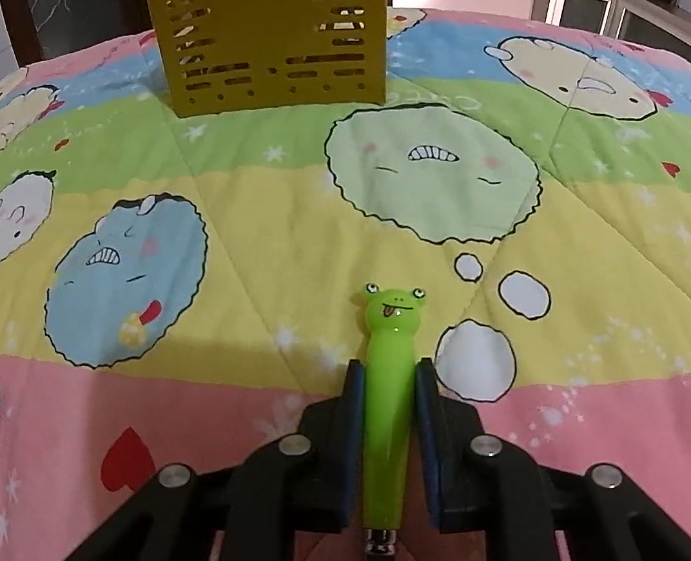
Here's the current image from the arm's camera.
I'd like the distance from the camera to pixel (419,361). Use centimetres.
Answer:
~12.0 centimetres.
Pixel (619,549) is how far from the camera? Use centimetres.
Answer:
~4.1 centimetres.
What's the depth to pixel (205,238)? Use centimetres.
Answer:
~17.1 centimetres.
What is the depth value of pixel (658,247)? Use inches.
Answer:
~5.9 inches.
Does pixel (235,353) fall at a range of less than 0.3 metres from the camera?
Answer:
Yep.
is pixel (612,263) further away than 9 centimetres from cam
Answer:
Yep.
